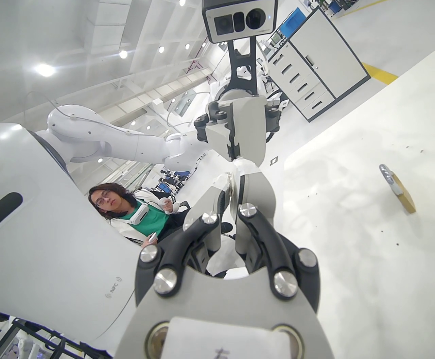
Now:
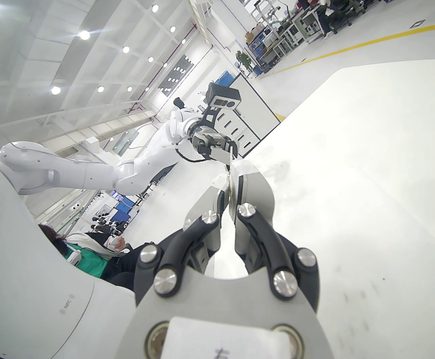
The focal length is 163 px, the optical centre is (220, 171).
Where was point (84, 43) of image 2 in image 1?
[142, 2]
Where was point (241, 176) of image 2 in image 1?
moved
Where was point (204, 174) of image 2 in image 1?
hidden
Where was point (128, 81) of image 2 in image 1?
[186, 38]
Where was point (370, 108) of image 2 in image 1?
out of view
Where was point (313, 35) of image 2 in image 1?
out of view
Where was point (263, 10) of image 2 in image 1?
out of view
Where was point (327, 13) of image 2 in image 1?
out of view
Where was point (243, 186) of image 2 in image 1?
moved
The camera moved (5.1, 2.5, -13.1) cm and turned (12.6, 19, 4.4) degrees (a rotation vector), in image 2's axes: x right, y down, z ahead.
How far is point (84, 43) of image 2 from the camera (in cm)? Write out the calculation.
Same point in image 1: (142, 2)
Lens distortion: too large to triangulate
Depth by eye ≈ 306.5 cm
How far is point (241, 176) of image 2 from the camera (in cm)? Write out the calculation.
Same point in image 1: it moved, so can't triangulate
Depth by eye ≈ 10.3 cm
